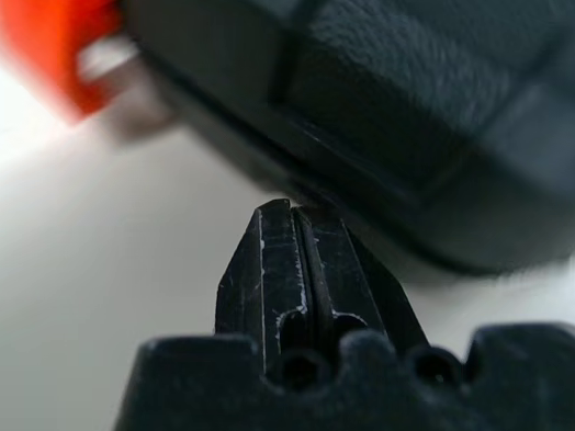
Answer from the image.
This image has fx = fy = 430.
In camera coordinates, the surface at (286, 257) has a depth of 7 cm.
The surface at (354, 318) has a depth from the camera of 6 cm.
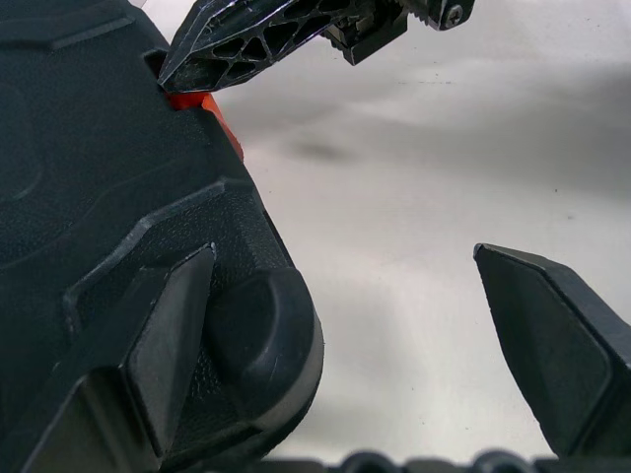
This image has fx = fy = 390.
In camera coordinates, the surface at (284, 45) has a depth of 13 cm.
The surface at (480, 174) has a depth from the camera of 19 cm.
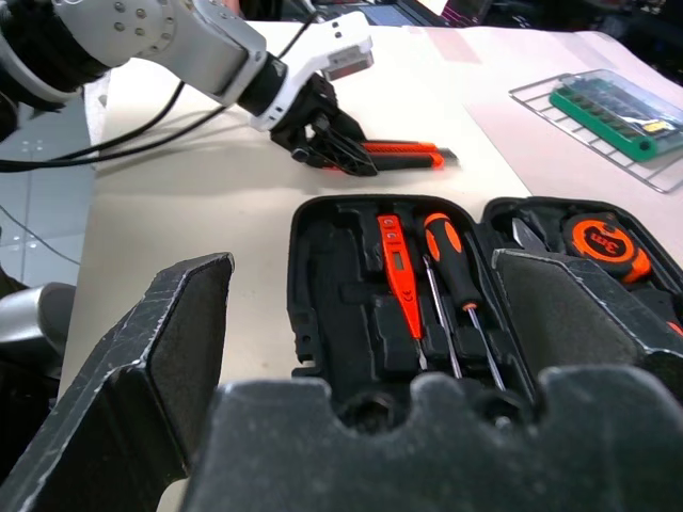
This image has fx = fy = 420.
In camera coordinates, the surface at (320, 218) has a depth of 31 cm.
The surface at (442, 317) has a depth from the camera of 26 cm.
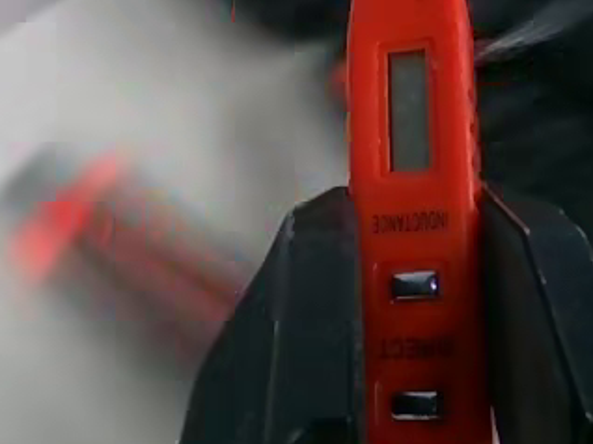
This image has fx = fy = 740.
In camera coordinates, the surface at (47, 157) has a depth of 22 cm.
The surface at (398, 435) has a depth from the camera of 8 cm.
